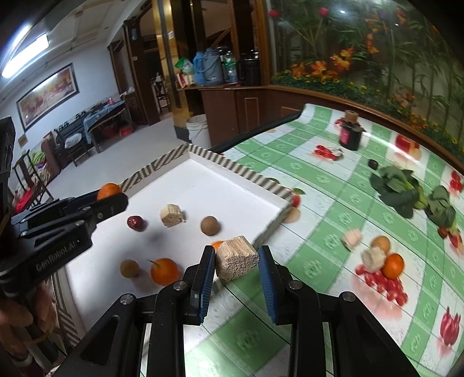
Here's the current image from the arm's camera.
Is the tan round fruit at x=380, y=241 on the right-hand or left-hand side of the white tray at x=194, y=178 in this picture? right
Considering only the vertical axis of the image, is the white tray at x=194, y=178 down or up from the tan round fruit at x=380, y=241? up
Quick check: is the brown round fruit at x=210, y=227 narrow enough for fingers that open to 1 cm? No.
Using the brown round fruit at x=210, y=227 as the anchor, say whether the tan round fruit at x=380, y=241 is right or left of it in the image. right
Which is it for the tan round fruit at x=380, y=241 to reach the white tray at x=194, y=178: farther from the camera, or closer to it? farther
